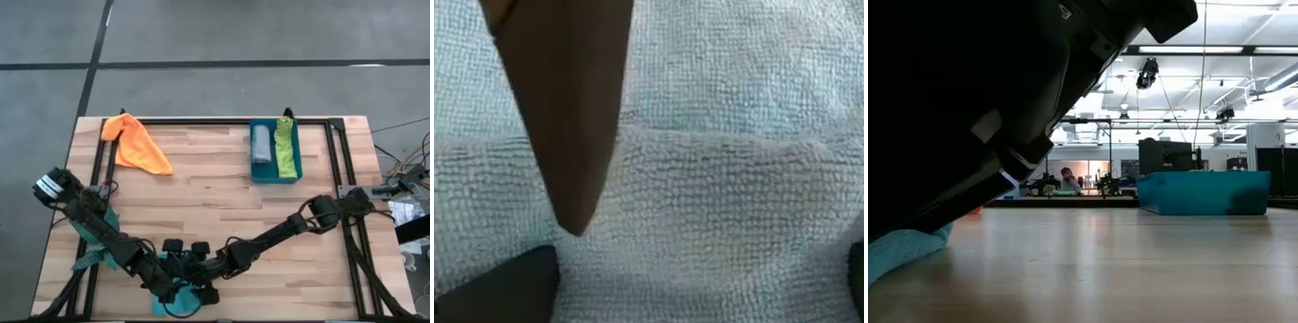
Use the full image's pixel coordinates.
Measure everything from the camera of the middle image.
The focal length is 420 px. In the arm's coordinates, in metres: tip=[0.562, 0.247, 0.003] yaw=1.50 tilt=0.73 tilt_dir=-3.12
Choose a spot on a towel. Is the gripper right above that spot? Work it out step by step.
Towel: at (703, 235)
Spot straight below the gripper: (717, 269)
Error right in the picture ≈ -0.003 m
Error up in the picture ≈ 0.006 m
Picture right, in the arm's axes = (cos(yaw), sin(yaw)) = (cos(1.50), sin(1.50)) = (0.071, 0.997)
Picture up, in the arm's axes = (-sin(yaw), cos(yaw)) = (-0.997, 0.071)
Move = error right × picture right + error up × picture up = -0.003 × (0.071, 0.997) + 0.006 × (-0.997, 0.071) = (-0.006, -0.003) m
Goal = tip + move = (0.562, 0.247) + (-0.006, -0.003) = (0.556, 0.244) m
Distance to move = √((-0.006)² + (-0.003)²) = 0.007 m
Lined up (within 0.02 m)? 0.007 < 0.02, so yes
